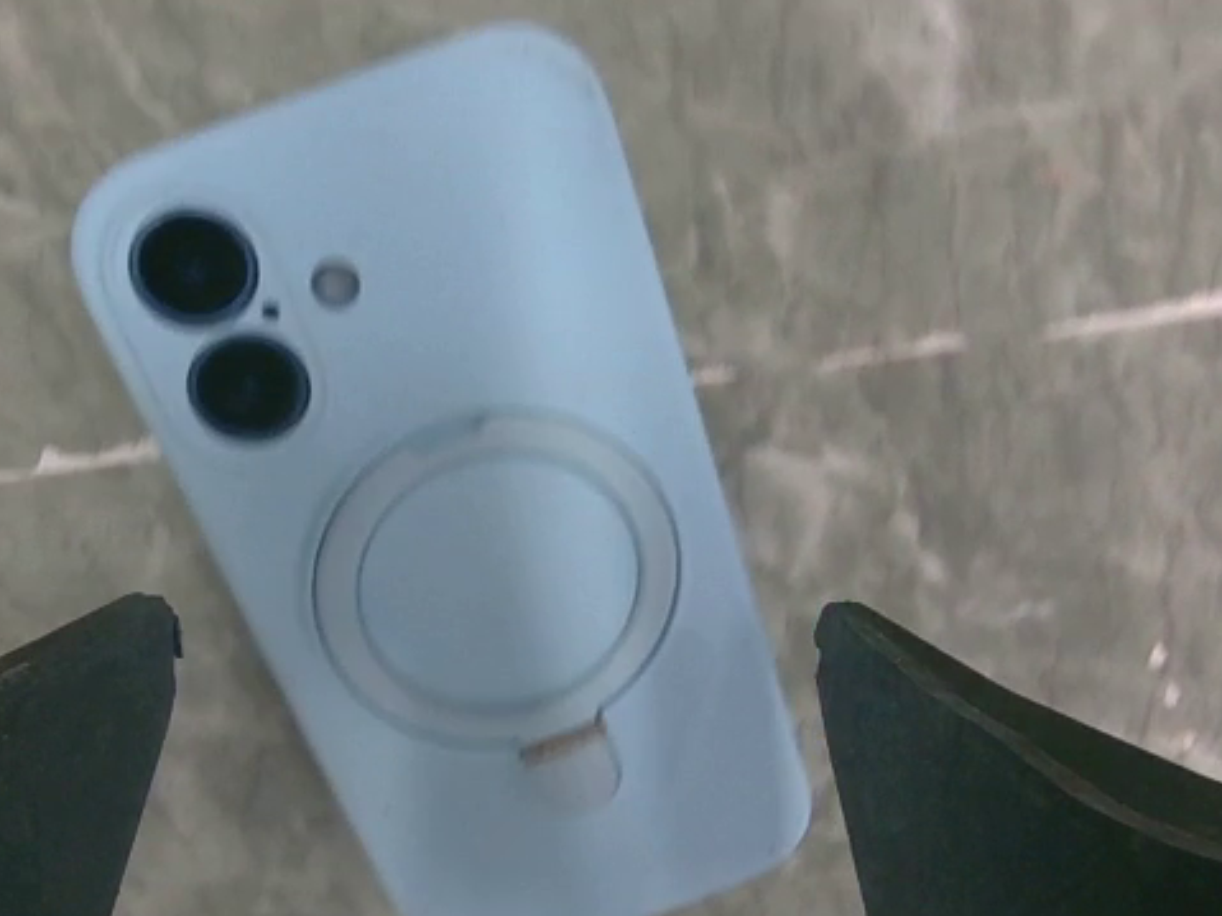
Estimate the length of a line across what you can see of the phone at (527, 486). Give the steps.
Real size ≈ 7.5 cm
Edges: (234, 597), (700, 422)
Size in pixels = √((700 − 234)² + (597 − 422)²) = 498 px
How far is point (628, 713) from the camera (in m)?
0.183
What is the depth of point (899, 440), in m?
0.187
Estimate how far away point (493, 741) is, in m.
0.181
